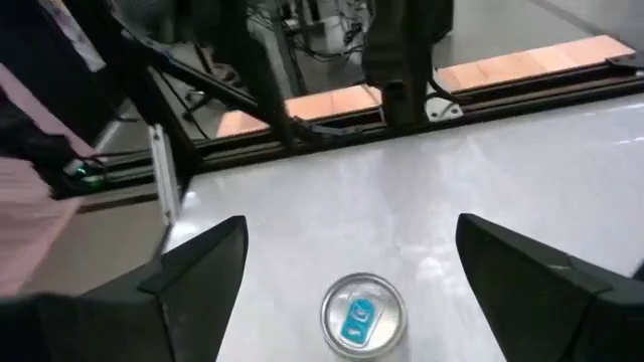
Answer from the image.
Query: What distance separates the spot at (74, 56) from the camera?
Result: 268.1 cm
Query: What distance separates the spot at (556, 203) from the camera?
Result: 36.5 cm
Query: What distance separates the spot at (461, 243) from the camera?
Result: 10.3 cm
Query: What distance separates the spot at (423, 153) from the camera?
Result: 47.3 cm
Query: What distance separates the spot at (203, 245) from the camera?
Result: 8.0 cm
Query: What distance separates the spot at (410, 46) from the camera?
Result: 40.4 cm
